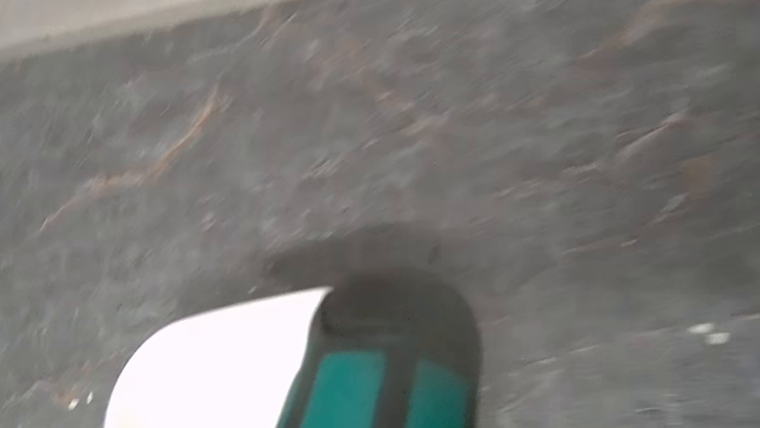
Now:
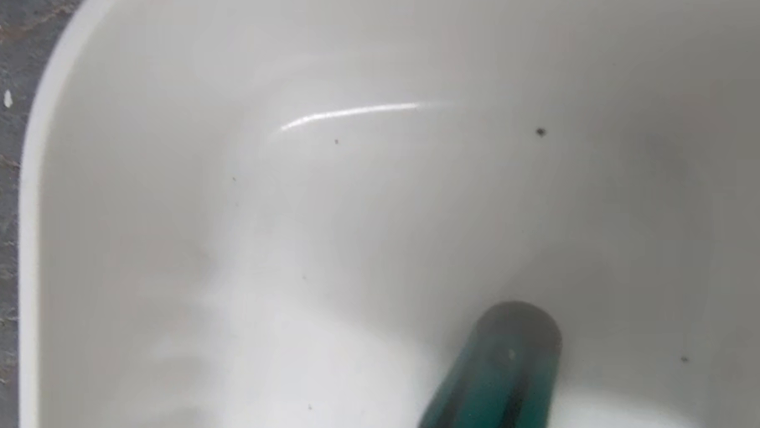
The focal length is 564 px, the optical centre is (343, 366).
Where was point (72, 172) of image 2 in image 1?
[126, 424]
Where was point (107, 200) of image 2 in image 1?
out of view
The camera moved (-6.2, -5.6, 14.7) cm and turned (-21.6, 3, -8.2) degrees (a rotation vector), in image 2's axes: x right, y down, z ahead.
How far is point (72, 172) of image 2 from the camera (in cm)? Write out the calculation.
Same point in image 1: (126, 424)
Lens distortion: small, but non-square pixels can throw off triangulation
Depth ≈ 11.7 cm
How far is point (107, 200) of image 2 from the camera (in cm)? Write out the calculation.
Same point in image 1: out of view, so can't triangulate
Depth ≈ 12.5 cm
